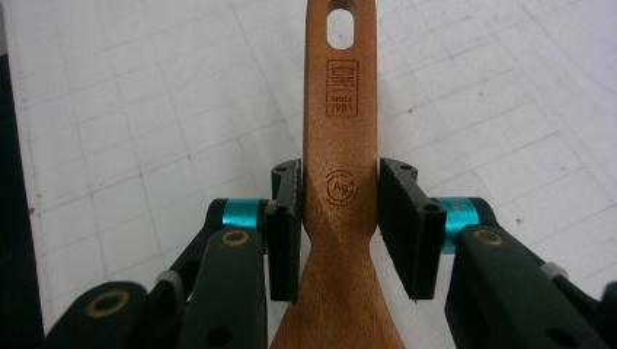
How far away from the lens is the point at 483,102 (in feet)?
0.512

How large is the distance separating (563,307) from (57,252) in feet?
0.560

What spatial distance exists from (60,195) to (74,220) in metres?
0.015

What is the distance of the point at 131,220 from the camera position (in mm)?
138

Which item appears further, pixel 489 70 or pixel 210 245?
pixel 489 70

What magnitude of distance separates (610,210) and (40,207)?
25.2cm

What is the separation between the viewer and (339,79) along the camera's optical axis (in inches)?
3.63

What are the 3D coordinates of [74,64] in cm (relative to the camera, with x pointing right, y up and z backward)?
(-12.4, 5.8, -16.7)

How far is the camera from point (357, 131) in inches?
3.53

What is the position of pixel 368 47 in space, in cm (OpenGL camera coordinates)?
(1.8, 3.8, -9.4)

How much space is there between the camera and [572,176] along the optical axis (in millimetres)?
143

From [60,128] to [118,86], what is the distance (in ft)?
0.112

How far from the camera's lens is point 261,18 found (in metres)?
0.176

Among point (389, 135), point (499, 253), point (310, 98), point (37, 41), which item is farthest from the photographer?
point (37, 41)

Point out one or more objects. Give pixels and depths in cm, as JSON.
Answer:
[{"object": "wooden spatula", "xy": [339, 146], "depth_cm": 8.9}]

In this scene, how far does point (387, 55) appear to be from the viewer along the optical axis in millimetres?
166

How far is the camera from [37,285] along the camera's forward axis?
13.0cm

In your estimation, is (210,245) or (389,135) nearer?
(210,245)
